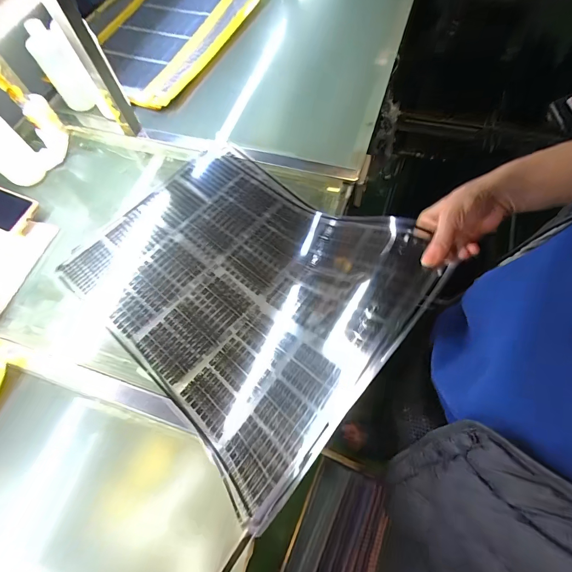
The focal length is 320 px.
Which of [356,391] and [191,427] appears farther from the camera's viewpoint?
[191,427]

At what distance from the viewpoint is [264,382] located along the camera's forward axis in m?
0.439

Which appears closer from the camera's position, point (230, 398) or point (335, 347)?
point (335, 347)

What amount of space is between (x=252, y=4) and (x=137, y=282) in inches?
33.87

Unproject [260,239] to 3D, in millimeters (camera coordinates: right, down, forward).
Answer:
(-46, -85, 582)

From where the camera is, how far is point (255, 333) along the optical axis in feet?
1.622

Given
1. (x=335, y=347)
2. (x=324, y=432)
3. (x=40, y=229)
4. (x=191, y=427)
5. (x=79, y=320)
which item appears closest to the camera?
(x=324, y=432)

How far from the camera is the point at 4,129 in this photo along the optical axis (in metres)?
0.619

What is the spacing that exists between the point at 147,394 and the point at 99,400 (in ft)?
0.240

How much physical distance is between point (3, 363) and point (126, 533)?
315mm

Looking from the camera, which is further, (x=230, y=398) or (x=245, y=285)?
(x=245, y=285)

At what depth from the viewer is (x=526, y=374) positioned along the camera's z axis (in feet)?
0.676

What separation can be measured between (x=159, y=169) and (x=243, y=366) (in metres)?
0.471

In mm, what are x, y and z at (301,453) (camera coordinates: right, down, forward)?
(16, 178, 342)

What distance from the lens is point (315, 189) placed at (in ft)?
2.075

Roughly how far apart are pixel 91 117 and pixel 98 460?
779 millimetres

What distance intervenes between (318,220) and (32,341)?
1.711 ft

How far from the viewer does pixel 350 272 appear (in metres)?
0.450

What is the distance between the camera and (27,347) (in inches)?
20.66

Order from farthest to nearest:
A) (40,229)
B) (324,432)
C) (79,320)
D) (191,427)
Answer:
(40,229) → (79,320) → (191,427) → (324,432)

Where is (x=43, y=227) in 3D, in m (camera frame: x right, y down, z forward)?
(-0.475, -0.114, 0.629)

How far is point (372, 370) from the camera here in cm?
34.9

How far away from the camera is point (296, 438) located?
35.9 centimetres
